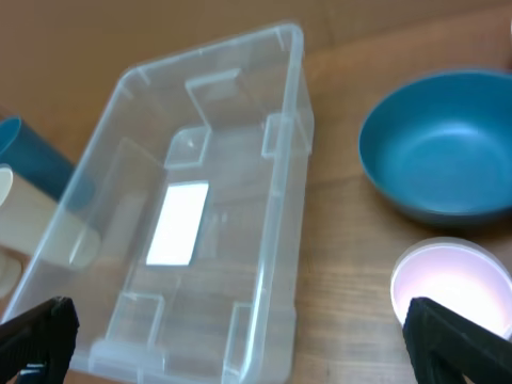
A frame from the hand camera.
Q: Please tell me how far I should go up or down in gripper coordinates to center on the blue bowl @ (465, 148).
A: down: 1.7 inches
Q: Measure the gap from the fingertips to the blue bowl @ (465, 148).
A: 15.1 inches
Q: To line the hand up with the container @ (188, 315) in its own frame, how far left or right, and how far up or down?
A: left: 2.3 inches / down: 9.1 inches
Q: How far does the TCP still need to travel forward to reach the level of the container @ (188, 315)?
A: 9.3 inches
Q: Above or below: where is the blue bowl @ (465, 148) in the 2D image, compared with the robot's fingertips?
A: above
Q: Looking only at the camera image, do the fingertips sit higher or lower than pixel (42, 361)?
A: higher
